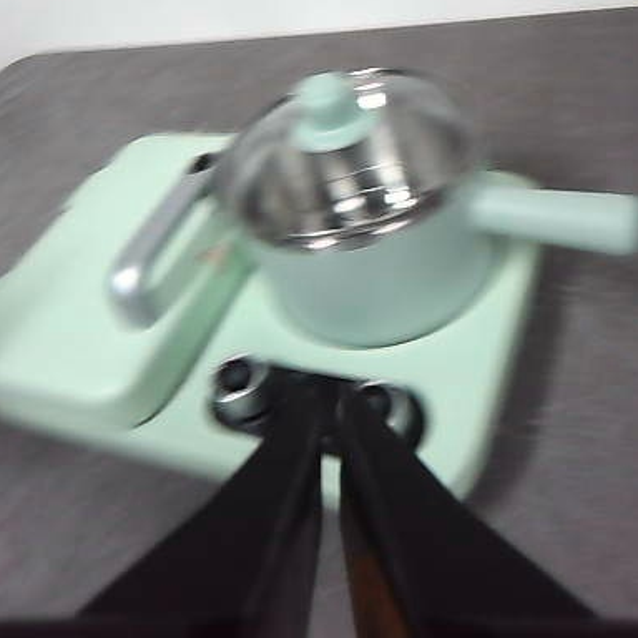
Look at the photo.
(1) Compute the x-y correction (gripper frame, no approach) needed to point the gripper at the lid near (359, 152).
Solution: 19 millimeters to the right and 39 millimeters down
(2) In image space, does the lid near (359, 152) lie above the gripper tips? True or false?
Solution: true
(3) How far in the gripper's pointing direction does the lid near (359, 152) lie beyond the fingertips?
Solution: 318 millimeters
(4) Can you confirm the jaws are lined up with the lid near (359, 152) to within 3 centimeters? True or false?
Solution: false
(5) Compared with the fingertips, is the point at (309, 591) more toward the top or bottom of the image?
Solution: bottom
